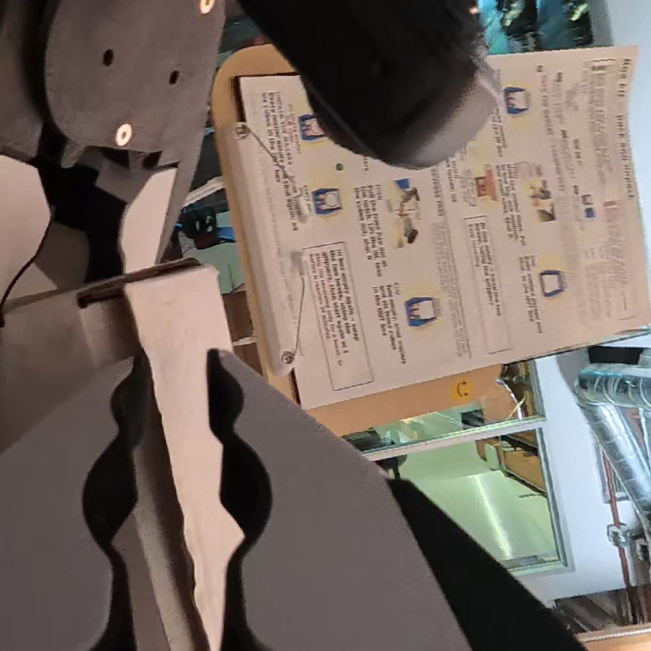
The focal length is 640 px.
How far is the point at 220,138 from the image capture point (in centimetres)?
56.1

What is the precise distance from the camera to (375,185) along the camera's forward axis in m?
0.610

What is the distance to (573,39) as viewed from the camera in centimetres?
384.7

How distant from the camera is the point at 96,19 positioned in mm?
148

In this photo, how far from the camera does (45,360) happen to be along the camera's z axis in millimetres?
157

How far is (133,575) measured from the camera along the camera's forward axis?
0.502 ft

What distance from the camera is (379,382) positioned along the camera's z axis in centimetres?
59.1

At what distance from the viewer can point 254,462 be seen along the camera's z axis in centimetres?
9.8
